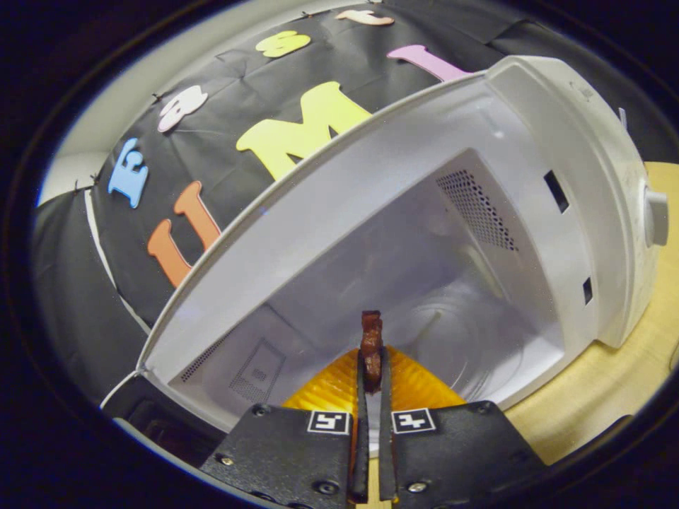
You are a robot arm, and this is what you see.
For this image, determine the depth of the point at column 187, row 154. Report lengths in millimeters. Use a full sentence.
The point at column 187, row 154 is at a depth of 515 mm.
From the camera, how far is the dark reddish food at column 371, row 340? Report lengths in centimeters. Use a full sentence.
In camera coordinates, the dark reddish food at column 371, row 340 has a depth of 12.6 cm.
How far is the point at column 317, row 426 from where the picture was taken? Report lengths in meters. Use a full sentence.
The z-distance from the camera to the point at column 317, row 426 is 0.054 m.
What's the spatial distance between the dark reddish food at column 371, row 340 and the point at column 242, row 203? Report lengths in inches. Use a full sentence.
Taking depth into account, the dark reddish food at column 371, row 340 and the point at column 242, row 203 are 21.6 in apart.
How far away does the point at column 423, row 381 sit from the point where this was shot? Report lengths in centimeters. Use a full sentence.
Seen from the camera, the point at column 423, row 381 lies at a depth of 8.8 cm.
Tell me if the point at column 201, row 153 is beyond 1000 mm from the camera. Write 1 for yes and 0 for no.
0
